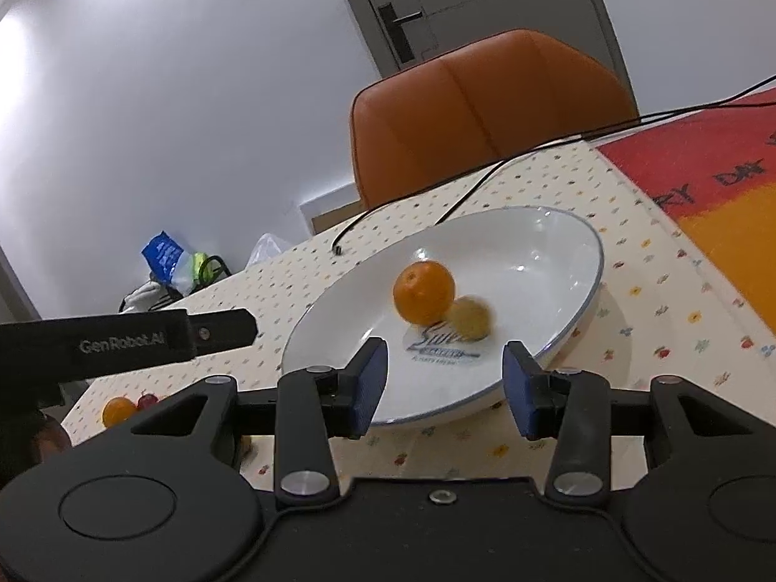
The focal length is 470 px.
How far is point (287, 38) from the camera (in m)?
1.602
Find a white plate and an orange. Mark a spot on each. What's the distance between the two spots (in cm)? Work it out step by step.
White plate: pixel (531, 261), depth: about 31.1 cm
Orange: pixel (424, 289), depth: about 30.1 cm
Difference in the image plane: about 7.4 cm
Depth difference = 31.1 - 30.1 = 1.0 cm
Total distance = sqrt(difference in the image plane^2 + depth difference^2) = sqrt(7.4^2 + 1.0^2) = 7.5 cm
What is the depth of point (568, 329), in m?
0.198
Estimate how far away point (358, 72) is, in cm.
166.2
